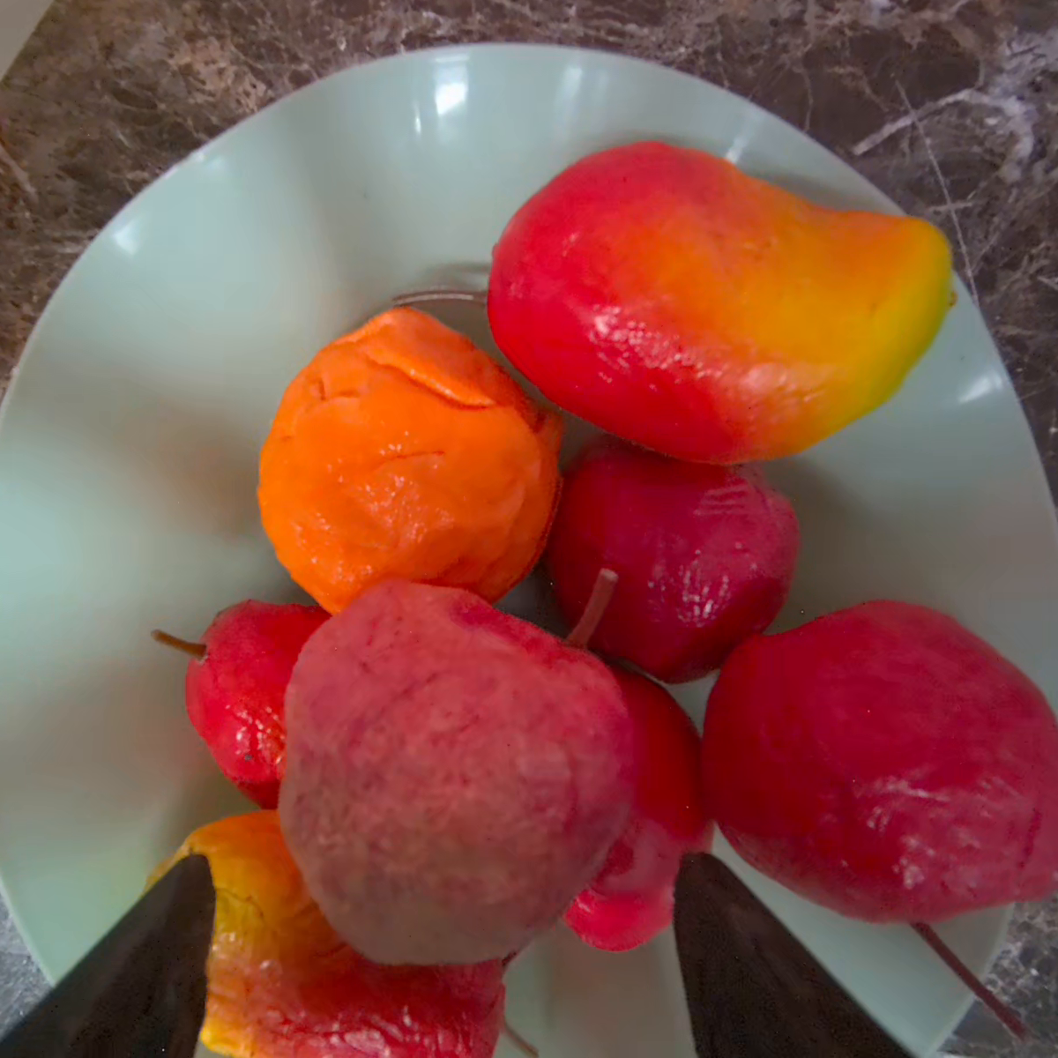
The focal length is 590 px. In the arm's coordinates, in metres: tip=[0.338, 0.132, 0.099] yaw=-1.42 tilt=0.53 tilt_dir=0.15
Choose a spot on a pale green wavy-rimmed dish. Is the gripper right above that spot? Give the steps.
Pale green wavy-rimmed dish: pixel (115, 459)
Where the gripper would land: (445, 881)
Gap right in the picture ≈ -0.075 m
Gap up in the picture ≈ 0.071 m
Picture right, in the arm's axes = (cos(yaw), sin(yaw)) = (cos(-1.42), sin(-1.42)) = (0.150, -0.989)
Picture up, in the arm's axes = (-sin(yaw), cos(yaw)) = (0.989, 0.150)
Move = gap right × picture right + gap up × picture up = -0.075 × (0.150, -0.989) + 0.071 × (0.989, 0.150) = (0.059, 0.085) m
New position = tip + move = (0.338, 0.132) + (0.059, 0.085) = (0.397, 0.217) m
Length of the move = √(0.059² + 0.085²) = 0.103 m
Lined up (within 0.02 m)? 0.103 ≥ 0.02, so no
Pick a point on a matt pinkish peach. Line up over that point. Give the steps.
Matt pinkish peach: pixel (446, 770)
Where the gripper would land: (445, 881)
Gap right in the picture ≈ 0.000 m
Gap up in the picture ≈ 0.019 m
Picture right, in the arm's axes = (cos(yaw), sin(yaw)) = (cos(-1.42), sin(-1.42)) = (0.150, -0.989)
Picture up, in the arm's axes = (-sin(yaw), cos(yaw)) = (0.989, 0.150)
Move = gap right × picture right + gap up × picture up = 0.000 × (0.150, -0.989) + 0.019 × (0.989, 0.150) = (0.019, 0.003) m
New position = tip + move = (0.338, 0.132) + (0.019, 0.003) = (0.357, 0.135) m
Length of the move = √(0.019² + 0.003²) = 0.019 m
Lined up already (within 0.02 m)? 0.019 < 0.02, so yes
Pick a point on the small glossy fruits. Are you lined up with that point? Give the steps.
Small glossy fruits: pixel (399, 459)
Where the gripper would land: (445, 881)
Gap right in the picture ≈ -0.010 m
Gap up in the picture ≈ 0.068 m
Picture right, in the arm's axes = (cos(yaw), sin(yaw)) = (cos(-1.42), sin(-1.42)) = (0.150, -0.989)
Picture up, in the arm's axes = (-sin(yaw), cos(yaw)) = (0.989, 0.150)
Move = gap right × picture right + gap up × picture up = -0.010 × (0.150, -0.989) + 0.068 × (0.989, 0.150) = (0.066, 0.020) m
New position = tip + move = (0.338, 0.132) + (0.066, 0.020) = (0.404, 0.152) m
Length of the move = √(0.066² + 0.020²) = 0.069 m
Lined up (within 0.02 m)? 0.069 ≥ 0.02, so no
